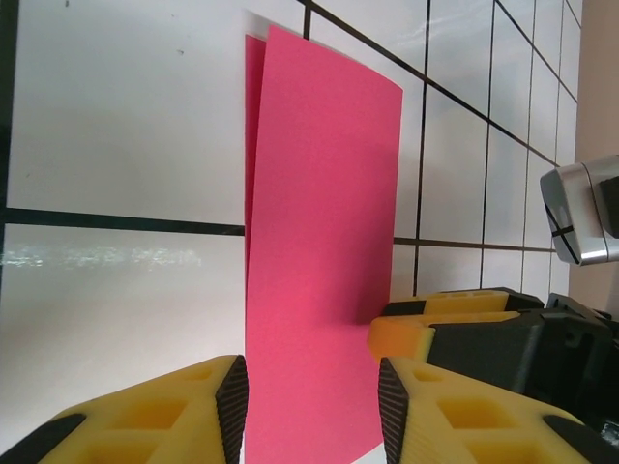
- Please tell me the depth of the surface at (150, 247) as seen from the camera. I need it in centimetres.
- About 12.1 cm.
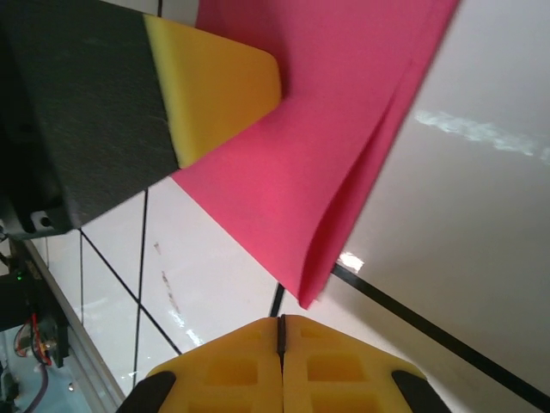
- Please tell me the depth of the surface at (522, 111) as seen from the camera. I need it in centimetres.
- About 6.7 cm.
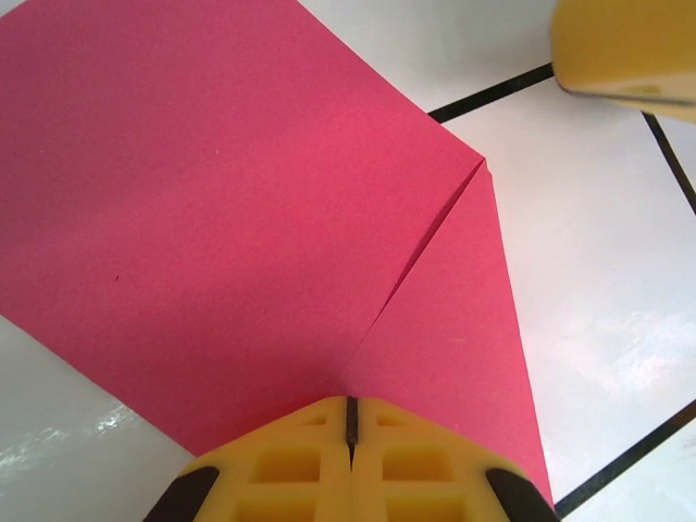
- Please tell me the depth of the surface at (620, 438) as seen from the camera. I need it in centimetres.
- About 10.9 cm.
